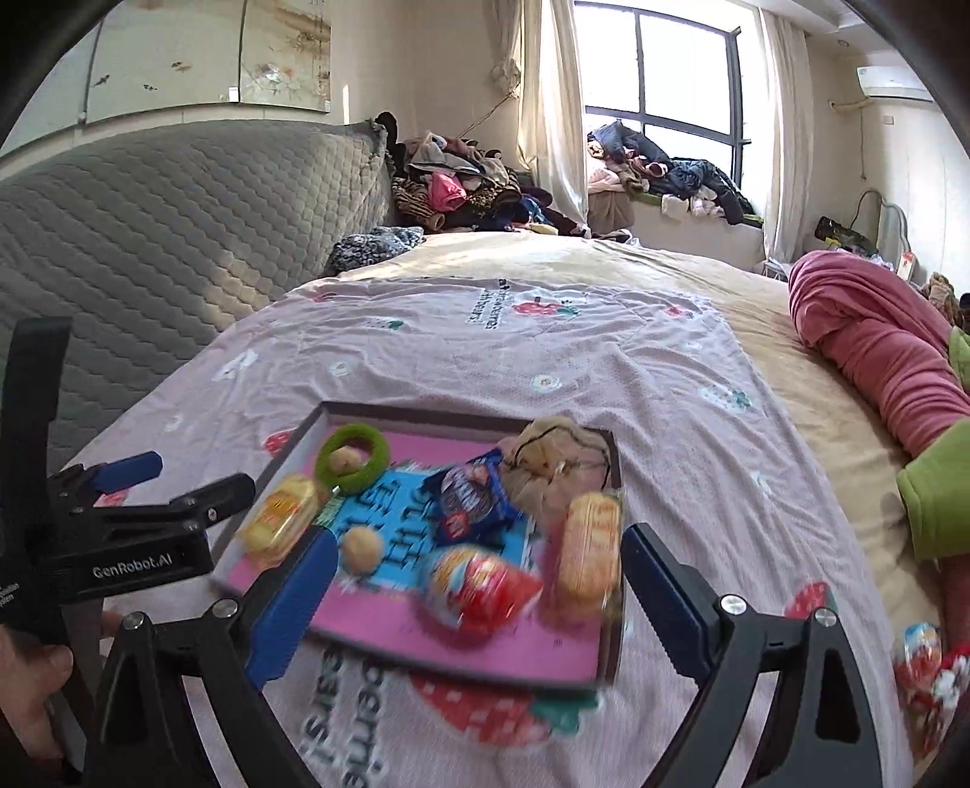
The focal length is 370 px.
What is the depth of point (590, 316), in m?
0.60
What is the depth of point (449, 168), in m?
1.50
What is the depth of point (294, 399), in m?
0.43
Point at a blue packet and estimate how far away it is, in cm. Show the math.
Pixel: (473, 504)
Edge pixels: (431, 513), (504, 491)
Span in the image = √((504 - 431)² + (513 - 491)²) = 76 px
Physical span ≈ 5.8 cm
Distance = focal length × physical span / span in the image = 370 × 5.8 / 76 = 28.2 cm
